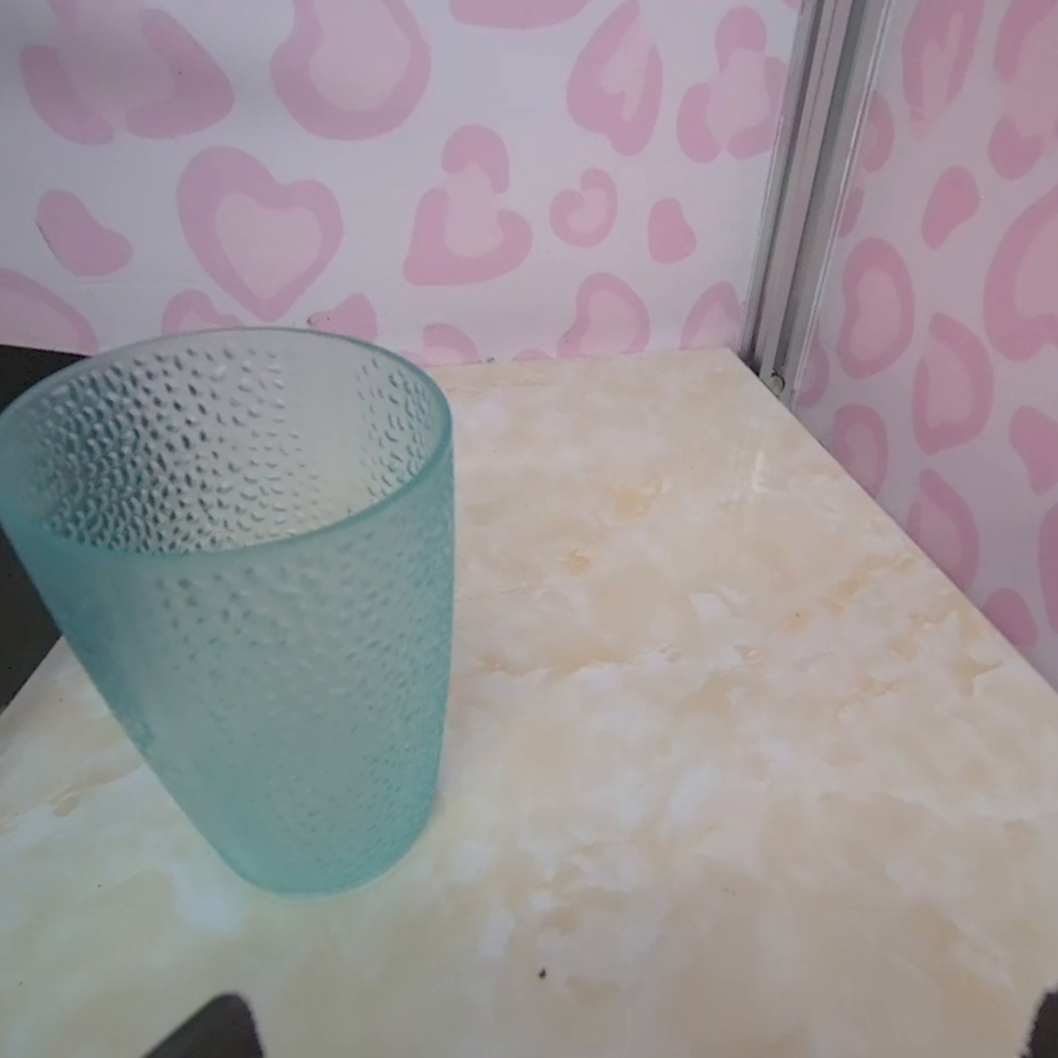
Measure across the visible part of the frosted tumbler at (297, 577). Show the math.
Actual size ≈ 7.2 cm
Endpoints: (98, 691), (455, 488)
Size in the image = √((455 − 98)² + (691 − 488)²) = 411 px
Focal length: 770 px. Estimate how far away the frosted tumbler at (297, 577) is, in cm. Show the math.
Distance from the camera = focal length × actual size ÷ size in the image = 770 × 7.2 ÷ 411 = 13.5 cm
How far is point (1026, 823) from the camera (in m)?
0.241
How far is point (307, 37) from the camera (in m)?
0.346
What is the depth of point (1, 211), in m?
0.344
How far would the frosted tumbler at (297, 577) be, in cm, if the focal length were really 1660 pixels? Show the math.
Distance from the camera = focal length × actual size ÷ size in the image = 1660 × 7.2 ÷ 411 = 29.1 cm
